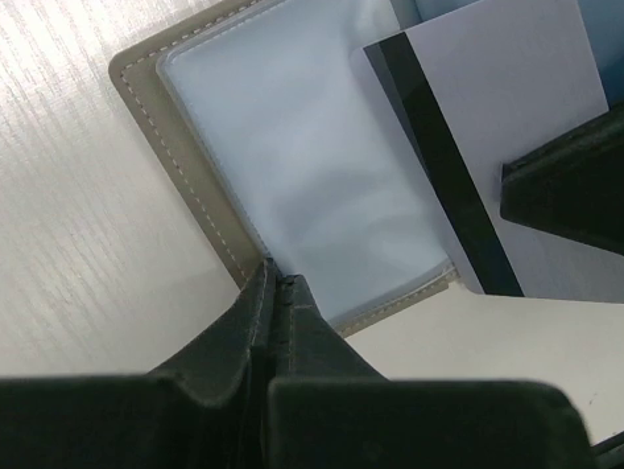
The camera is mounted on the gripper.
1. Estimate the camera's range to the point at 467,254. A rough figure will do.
0.15 m
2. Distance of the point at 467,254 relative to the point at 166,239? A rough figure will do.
0.09 m
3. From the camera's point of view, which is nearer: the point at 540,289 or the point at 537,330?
the point at 540,289
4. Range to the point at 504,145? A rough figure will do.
0.12 m
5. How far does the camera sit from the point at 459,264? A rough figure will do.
0.16 m
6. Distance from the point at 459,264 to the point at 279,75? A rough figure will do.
0.08 m
